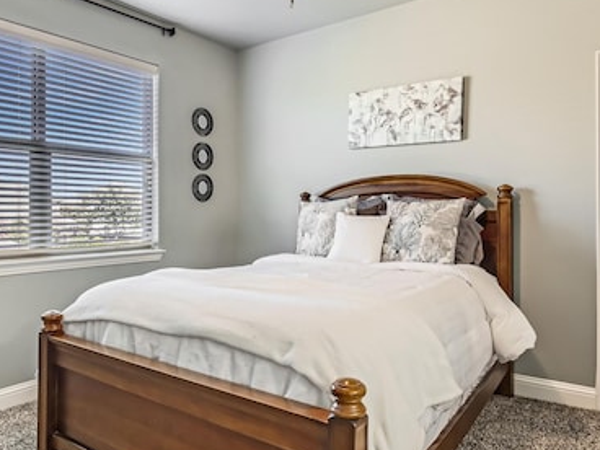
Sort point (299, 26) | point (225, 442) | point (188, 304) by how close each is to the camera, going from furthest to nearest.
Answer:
1. point (299, 26)
2. point (188, 304)
3. point (225, 442)

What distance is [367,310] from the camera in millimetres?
1644

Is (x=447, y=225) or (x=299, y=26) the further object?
(x=299, y=26)

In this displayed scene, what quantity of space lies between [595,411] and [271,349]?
2.40 meters

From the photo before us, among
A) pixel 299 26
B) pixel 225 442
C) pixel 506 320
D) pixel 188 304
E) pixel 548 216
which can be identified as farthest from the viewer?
pixel 299 26

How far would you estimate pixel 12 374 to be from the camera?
2.86 meters

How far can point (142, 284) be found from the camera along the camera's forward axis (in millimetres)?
2043

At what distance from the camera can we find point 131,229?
3619 millimetres

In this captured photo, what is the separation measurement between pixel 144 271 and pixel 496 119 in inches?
108

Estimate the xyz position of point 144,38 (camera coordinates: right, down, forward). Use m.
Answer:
(-1.20, -1.43, 3.61)

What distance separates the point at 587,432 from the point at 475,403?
85 cm

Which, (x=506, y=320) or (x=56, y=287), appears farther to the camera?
(x=56, y=287)

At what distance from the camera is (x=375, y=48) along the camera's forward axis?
3661 millimetres

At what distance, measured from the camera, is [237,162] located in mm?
4489

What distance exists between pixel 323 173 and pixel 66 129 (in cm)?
195

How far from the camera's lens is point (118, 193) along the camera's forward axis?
3.52m

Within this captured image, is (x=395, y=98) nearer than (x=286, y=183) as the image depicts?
Yes

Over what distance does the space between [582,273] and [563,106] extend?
1006 millimetres

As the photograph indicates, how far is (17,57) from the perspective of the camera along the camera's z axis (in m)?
2.88

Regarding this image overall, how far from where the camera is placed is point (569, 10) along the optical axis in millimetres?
2921

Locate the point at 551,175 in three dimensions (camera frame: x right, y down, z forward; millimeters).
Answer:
(1543, -307, 3002)

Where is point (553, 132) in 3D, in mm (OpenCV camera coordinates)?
(1547, -565, 2987)

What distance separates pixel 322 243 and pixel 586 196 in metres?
1.62
